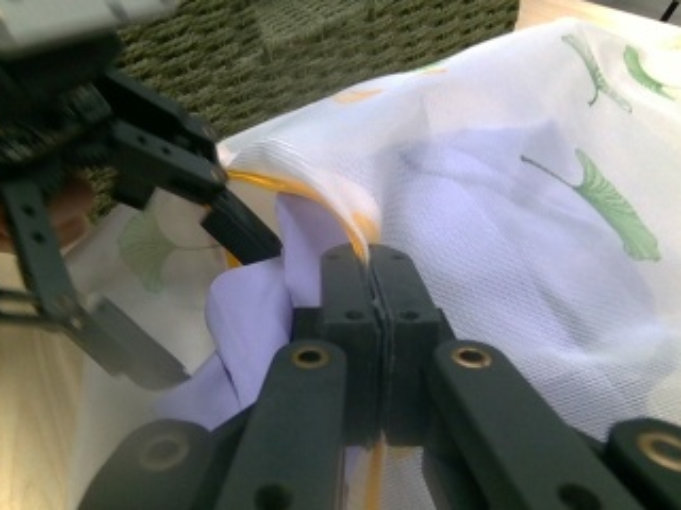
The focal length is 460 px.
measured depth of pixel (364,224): 139 millimetres.
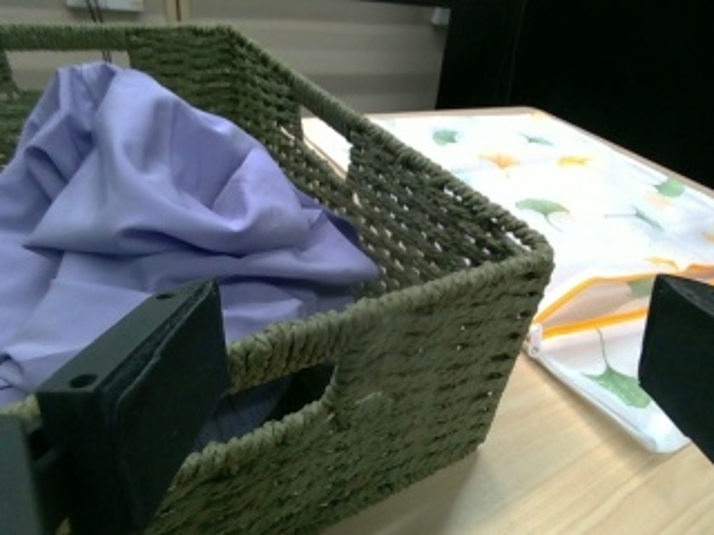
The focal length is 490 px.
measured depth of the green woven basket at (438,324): 158 millimetres.
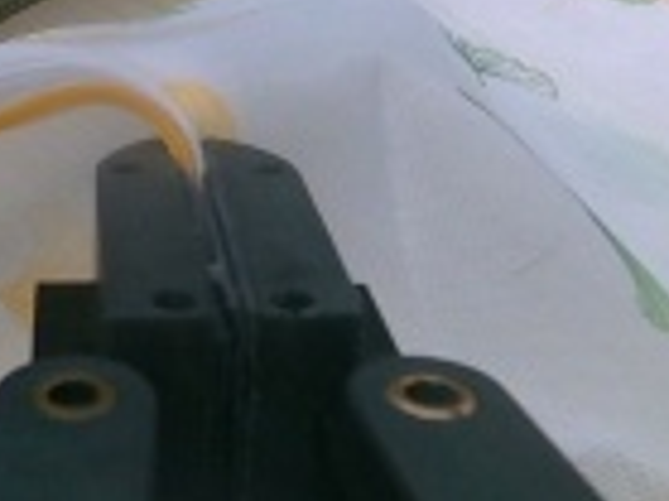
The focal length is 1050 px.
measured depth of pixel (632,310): 265 millimetres.
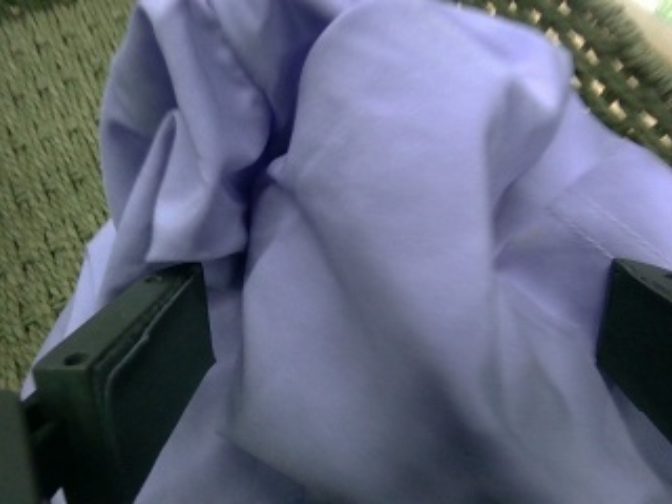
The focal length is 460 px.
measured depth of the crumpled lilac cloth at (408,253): 67 millimetres.
